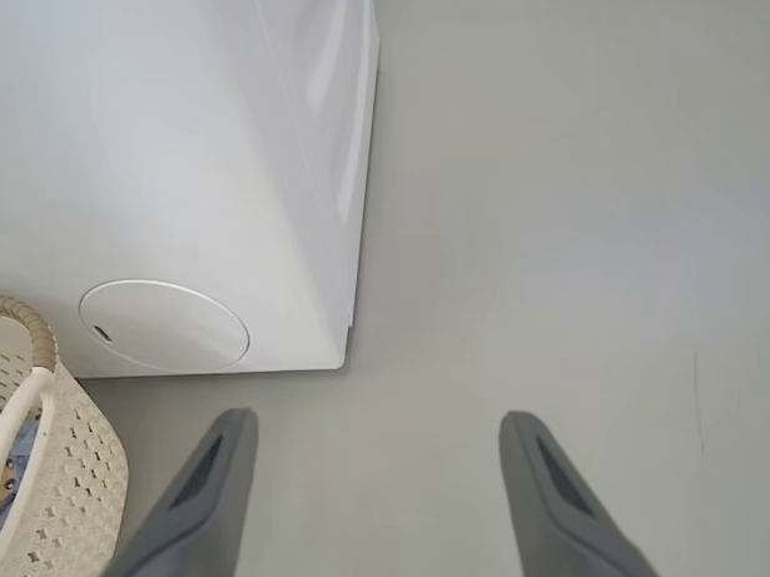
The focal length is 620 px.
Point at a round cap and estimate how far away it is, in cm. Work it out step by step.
Location: (163, 323)
Endpoints: (88, 293), (238, 358)
Span in the image = √((238 - 88)² + (358 - 293)²) = 163 px
Actual span ≈ 10.4 cm
Depth = focal length × actual span / span in the image = 620 × 10.4 / 163 = 39.6 cm
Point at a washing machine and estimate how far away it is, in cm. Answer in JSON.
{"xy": [83, 90], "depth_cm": 25.0}
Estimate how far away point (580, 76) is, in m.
0.586
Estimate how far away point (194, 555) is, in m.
0.074
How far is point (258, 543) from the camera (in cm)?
38.7
